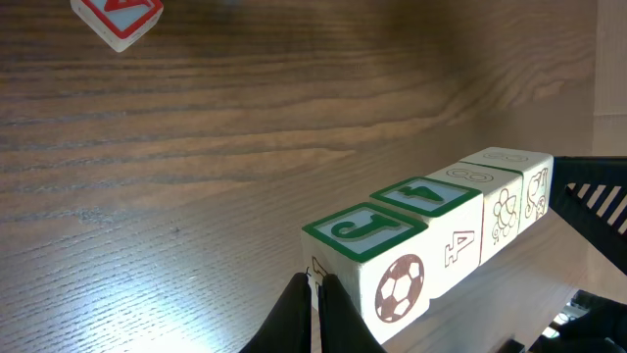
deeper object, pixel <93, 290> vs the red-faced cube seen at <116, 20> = pixel <93, 290>
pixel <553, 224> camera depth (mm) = 584
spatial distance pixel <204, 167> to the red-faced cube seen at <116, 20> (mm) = 96
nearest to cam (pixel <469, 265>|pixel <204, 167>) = pixel <469, 265>
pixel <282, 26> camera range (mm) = 238
